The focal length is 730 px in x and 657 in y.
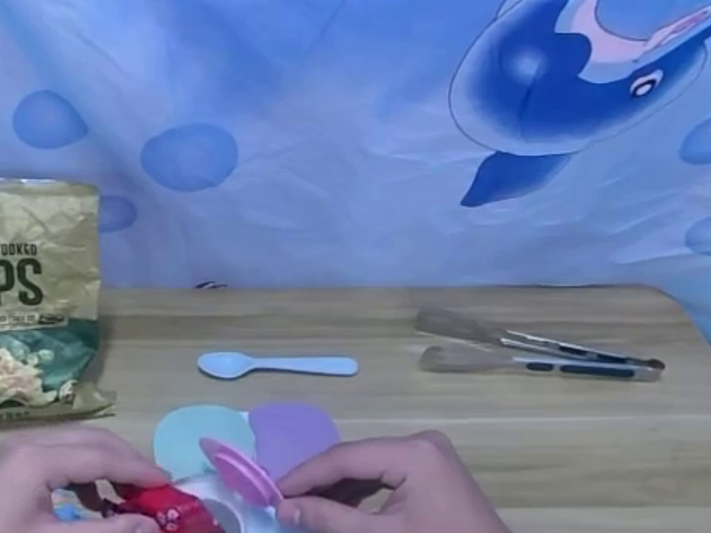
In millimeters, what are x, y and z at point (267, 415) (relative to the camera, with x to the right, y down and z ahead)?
(-65, 118, 549)

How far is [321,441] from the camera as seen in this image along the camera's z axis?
0.533 metres

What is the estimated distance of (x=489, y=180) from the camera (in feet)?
2.320

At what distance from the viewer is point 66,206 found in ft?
1.986

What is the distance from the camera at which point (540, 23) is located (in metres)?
0.558

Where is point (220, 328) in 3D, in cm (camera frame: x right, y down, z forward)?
(-14.3, 7.3, 78.5)

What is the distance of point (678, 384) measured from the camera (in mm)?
804

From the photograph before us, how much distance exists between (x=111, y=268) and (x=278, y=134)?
27.6 centimetres

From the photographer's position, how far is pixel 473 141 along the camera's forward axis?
0.658 m

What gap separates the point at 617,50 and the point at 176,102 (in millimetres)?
353

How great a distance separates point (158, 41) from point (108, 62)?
0.048 m

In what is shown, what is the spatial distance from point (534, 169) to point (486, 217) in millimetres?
74

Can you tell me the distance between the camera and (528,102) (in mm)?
627

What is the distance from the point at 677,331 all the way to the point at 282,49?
0.555 m

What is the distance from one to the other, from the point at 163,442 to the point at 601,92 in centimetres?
46.2

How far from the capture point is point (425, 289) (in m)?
0.851

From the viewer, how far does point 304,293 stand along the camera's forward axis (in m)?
0.832

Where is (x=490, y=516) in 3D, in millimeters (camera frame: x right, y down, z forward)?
(67, 144, 438)
